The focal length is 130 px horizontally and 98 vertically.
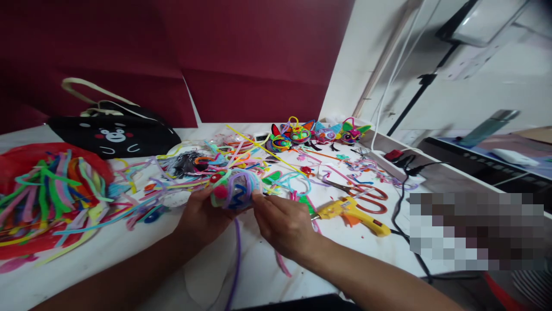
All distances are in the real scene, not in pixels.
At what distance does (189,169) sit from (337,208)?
40.2 cm

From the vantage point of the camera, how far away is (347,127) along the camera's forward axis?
57.4 cm

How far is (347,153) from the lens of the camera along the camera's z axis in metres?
0.523

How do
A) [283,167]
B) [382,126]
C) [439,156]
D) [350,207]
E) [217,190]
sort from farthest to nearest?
[439,156] > [382,126] > [283,167] > [350,207] > [217,190]

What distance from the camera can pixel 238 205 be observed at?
20.1 centimetres

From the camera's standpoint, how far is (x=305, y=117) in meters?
0.631

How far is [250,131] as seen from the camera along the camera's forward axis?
56.0 cm

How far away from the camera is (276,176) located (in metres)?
0.395

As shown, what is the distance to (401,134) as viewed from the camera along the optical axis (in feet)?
2.489

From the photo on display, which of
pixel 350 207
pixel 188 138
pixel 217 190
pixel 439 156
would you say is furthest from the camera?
pixel 439 156

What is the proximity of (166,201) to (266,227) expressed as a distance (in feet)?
0.767

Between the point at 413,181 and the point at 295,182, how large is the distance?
325mm

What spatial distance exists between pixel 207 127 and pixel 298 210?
57.9 centimetres

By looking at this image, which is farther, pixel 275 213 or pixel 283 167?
pixel 283 167

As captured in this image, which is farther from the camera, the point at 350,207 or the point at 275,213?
the point at 350,207

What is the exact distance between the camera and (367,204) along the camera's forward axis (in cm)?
32.2

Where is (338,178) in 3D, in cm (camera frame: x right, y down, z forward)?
(16.8, 8.3, 39.3)

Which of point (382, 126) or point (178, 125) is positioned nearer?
point (178, 125)

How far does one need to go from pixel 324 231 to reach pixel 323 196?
0.332 ft

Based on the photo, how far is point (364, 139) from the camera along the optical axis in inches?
23.38

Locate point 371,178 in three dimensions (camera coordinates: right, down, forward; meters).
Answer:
(0.276, 0.083, 0.408)

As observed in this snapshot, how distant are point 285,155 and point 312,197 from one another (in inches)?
9.11

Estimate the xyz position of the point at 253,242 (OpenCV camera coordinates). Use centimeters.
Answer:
(-5.0, 20.3, 24.1)
